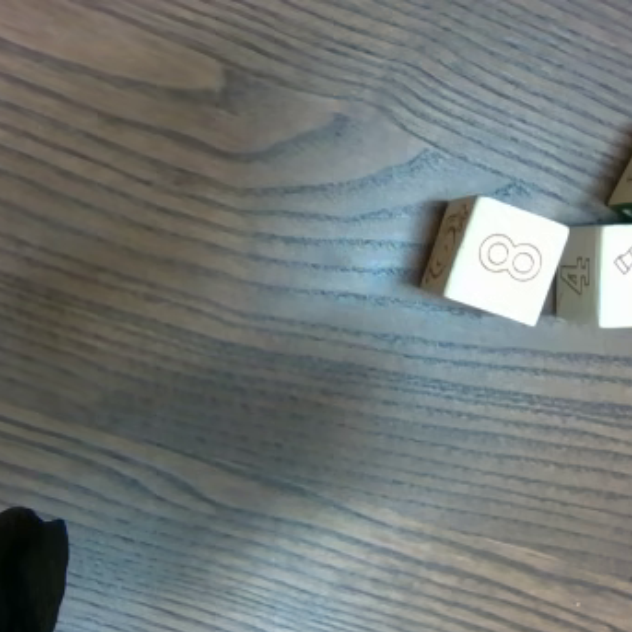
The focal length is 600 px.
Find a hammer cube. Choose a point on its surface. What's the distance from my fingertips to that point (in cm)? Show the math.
Where the fingertips would meet: at (329, 544), depth ≈ 9.5 cm
Hammer cube: at (625, 269), depth ≈ 17.3 cm
Ahead = object depth - fingertip depth = 17.3 - 9.5 = 7.8 cm
Right of the fingertips ≈ 8.5 cm
Down from the fingertips ≈ -5.2 cm
Total distance = sqrt(ahead^2 + right^2 + down^2) = sqrt(7.8^2 + 8.5^2 + (-5.2)^2) = 12.7 cm
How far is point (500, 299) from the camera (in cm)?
17.0
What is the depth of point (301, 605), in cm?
20.9
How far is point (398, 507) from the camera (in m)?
0.208
